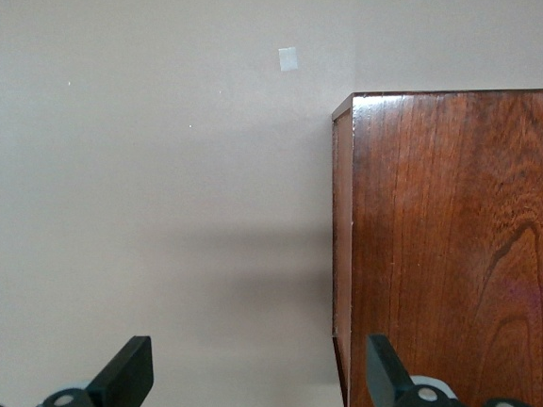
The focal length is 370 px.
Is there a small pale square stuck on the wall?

Yes, there is

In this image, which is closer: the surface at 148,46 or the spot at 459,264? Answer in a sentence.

The spot at 459,264 is closer to the camera.

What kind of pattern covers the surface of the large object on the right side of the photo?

Wood grain

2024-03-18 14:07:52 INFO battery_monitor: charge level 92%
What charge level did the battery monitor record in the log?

92%

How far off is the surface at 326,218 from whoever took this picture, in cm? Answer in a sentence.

It's about 53.4cm away.

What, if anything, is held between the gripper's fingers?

The gripper isn't holding anything between its fingers.

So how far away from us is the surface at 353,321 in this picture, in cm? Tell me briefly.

Close to 33.8cm.

